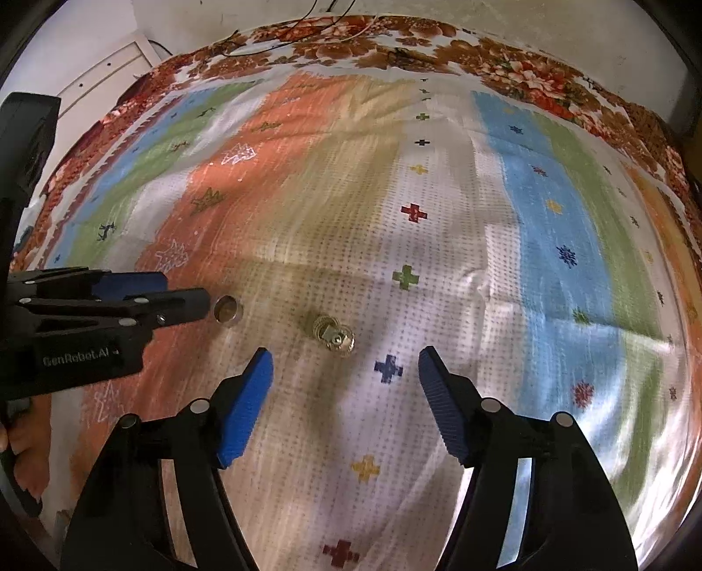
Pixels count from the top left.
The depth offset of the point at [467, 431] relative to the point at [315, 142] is -8 in.
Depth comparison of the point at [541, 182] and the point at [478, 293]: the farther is the point at [541, 182].
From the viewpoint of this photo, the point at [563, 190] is 9 in away.
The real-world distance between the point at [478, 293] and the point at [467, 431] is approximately 4 in.
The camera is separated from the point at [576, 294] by 6 in.
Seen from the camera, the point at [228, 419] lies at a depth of 3 in.
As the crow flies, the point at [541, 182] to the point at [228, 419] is 13 in.
